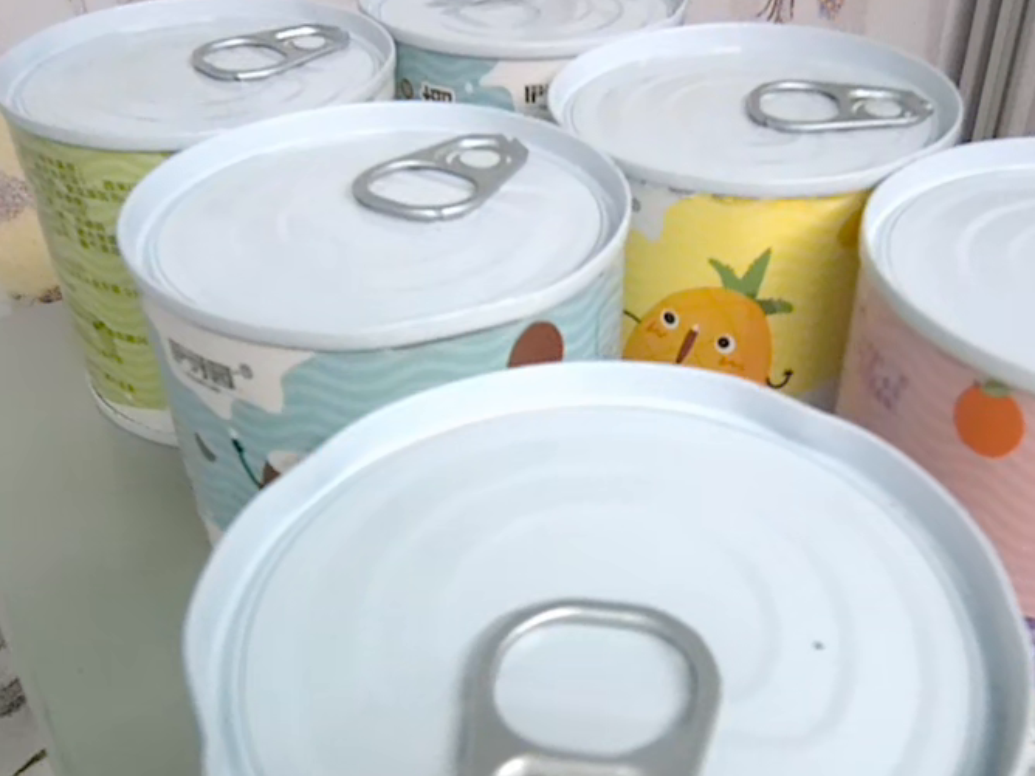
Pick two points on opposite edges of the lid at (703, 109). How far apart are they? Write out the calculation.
Physical size ≈ 7.4 cm
Opposite edges: (549, 109), (961, 109)
Size in pixels = 961 - 549 = 412 px
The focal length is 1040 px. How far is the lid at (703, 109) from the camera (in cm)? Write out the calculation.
Distance from the camera = focal length · physical size / size in pixels = 1040 · 7.4 / 412 = 18.7 cm
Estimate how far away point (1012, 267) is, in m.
0.14
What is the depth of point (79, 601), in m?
0.18
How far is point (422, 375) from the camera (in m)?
0.13
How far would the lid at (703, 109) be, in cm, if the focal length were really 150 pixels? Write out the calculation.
Distance from the camera = focal length · physical size / size in pixels = 150 · 7.4 / 412 = 2.7 cm
